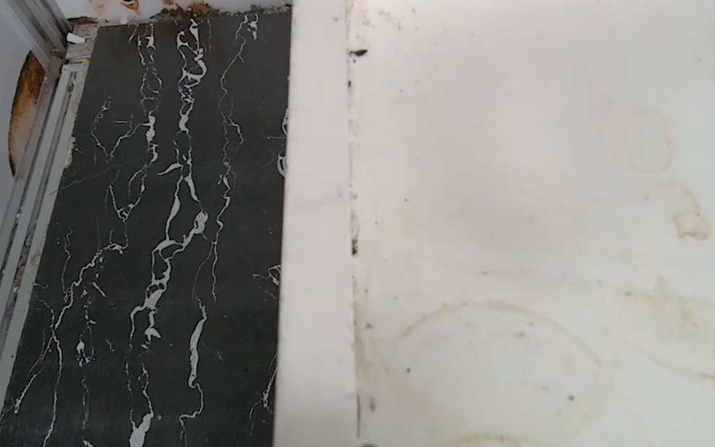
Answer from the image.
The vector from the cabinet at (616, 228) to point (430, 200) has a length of 4.8 centimeters.
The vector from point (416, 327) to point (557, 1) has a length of 11.9 centimeters.
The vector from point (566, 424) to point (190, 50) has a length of 49.6 centimeters.
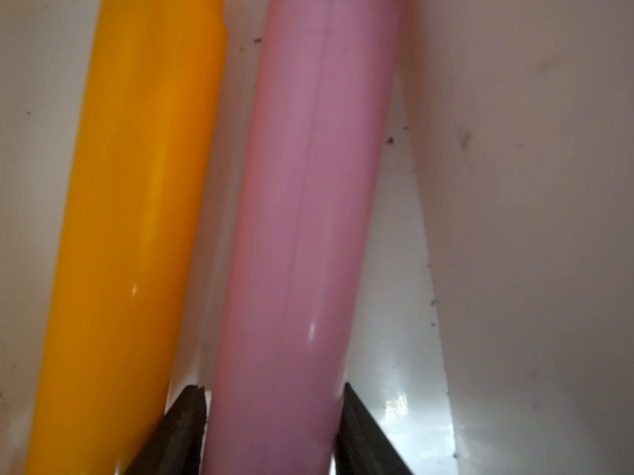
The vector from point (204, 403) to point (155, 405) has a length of 1.3 centimeters.
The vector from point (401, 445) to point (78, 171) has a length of 13.4 centimeters.
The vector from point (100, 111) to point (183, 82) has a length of 2.1 centimeters.
